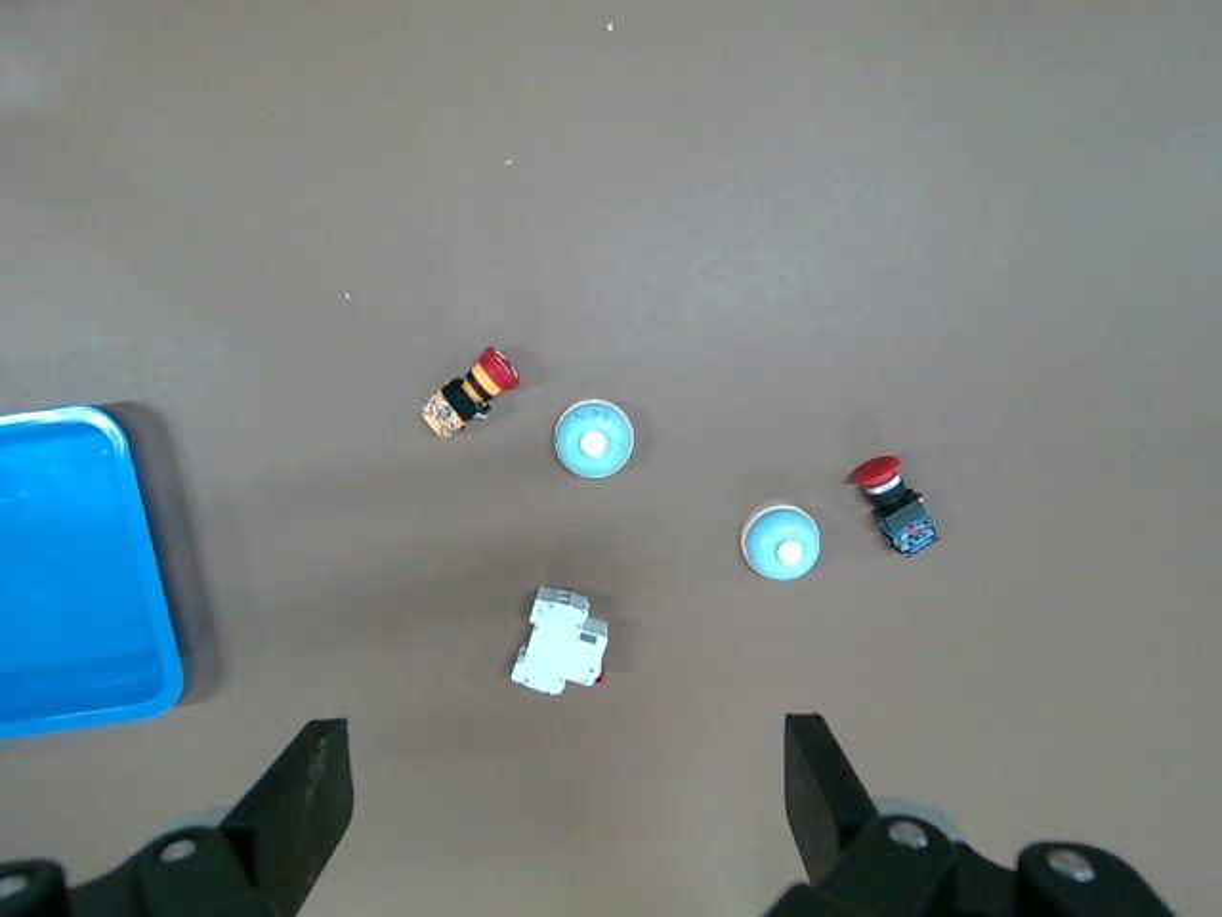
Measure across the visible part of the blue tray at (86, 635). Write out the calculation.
Physical size ≈ 26.2 cm
Edge pixels: (91, 409), (91, 725)
Size in pixels = 725 - 409 = 316 px
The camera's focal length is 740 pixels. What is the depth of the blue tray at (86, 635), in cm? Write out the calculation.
Distance from the camera = focal length · physical size / size in pixels = 740 · 26.2 / 316 = 61.4 cm
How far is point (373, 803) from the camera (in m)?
0.65
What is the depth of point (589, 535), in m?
0.62
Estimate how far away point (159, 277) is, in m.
0.59
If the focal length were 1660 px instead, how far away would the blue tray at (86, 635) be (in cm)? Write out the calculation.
Distance from the camera = focal length · physical size / size in pixels = 1660 · 26.2 / 316 = 137.6 cm
